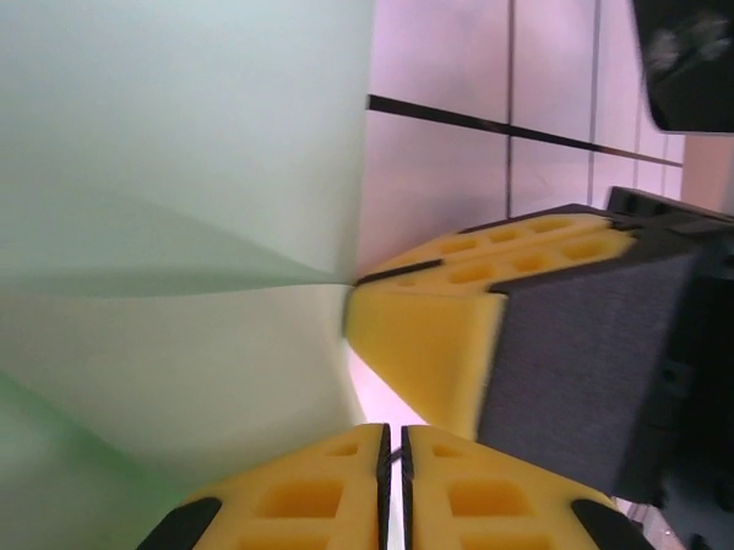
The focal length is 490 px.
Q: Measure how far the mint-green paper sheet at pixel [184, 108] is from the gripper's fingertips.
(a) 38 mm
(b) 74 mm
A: b
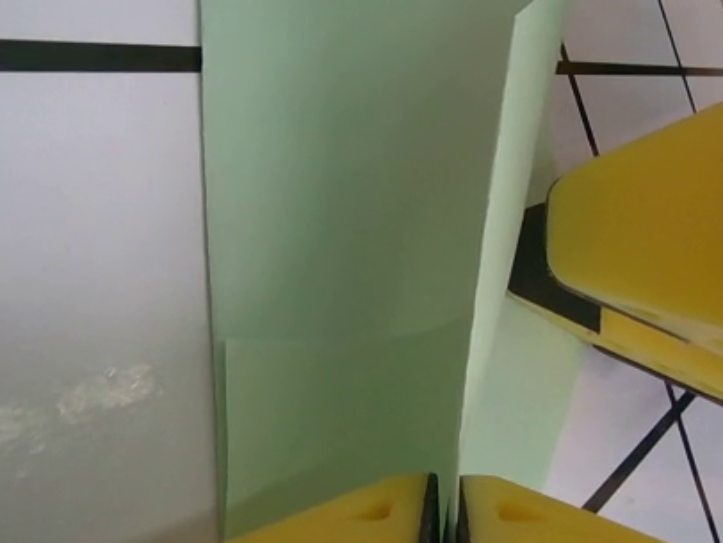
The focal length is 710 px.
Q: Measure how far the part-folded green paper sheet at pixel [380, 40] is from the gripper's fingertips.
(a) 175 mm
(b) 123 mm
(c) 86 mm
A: c
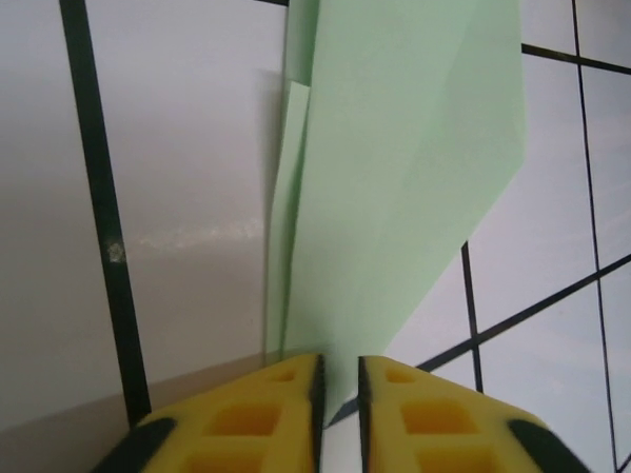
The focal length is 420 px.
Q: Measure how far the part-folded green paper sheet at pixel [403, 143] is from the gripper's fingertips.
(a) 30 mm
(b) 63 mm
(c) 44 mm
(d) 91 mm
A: b
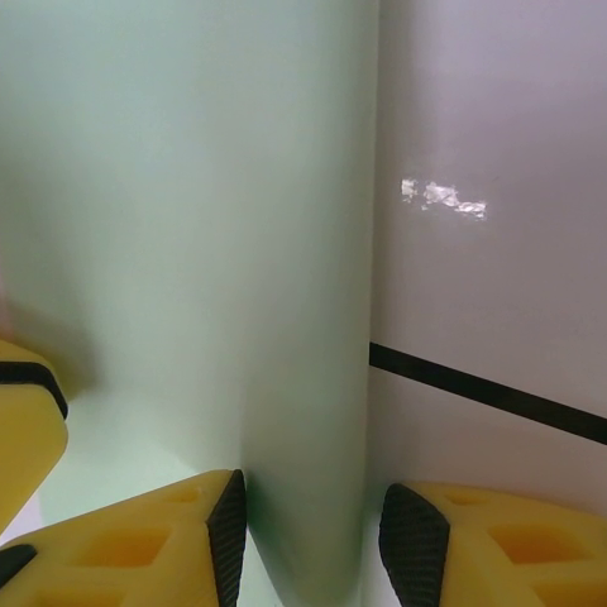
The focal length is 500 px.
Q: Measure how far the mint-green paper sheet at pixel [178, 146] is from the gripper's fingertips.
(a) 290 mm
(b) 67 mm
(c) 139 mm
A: b
